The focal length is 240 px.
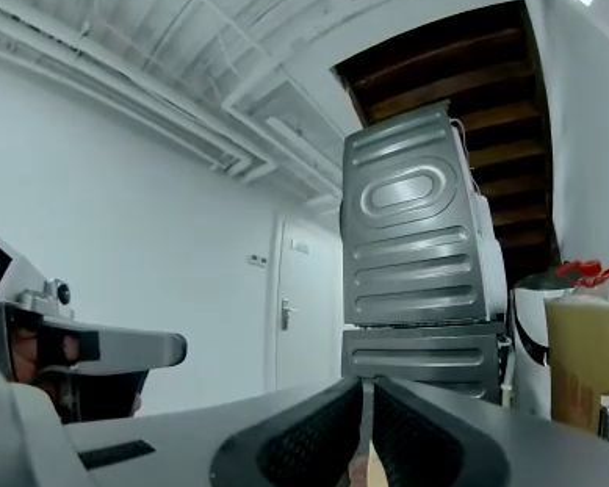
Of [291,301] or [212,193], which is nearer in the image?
[212,193]

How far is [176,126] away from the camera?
179.1 cm

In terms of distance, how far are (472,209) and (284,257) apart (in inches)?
83.44

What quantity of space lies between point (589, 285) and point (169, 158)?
2551mm

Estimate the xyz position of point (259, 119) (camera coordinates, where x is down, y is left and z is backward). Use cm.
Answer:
(-95.1, 38.2, -179.2)

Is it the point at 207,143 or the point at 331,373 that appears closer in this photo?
the point at 207,143

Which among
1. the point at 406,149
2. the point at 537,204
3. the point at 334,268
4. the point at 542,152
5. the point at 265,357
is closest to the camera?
the point at 406,149

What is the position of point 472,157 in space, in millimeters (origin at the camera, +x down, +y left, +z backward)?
(-645, -1147, -1355)

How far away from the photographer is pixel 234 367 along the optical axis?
6.519 ft

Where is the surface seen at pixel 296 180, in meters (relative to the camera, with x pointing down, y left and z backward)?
(-0.690, 0.099, -2.638)

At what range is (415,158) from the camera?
752 mm

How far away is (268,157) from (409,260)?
5.559 feet

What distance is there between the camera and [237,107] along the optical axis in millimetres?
1635

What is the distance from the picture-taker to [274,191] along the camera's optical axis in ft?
8.60

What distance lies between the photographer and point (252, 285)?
2.27 m

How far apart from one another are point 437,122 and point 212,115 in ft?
5.35

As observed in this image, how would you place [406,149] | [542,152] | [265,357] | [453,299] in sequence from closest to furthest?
[453,299] < [406,149] < [542,152] < [265,357]

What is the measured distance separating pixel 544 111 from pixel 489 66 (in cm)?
45.7

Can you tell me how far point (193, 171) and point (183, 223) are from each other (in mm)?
455

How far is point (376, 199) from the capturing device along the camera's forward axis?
81.7 centimetres

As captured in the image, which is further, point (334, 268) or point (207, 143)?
point (334, 268)

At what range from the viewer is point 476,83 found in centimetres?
104.4

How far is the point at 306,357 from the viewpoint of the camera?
252.0 cm
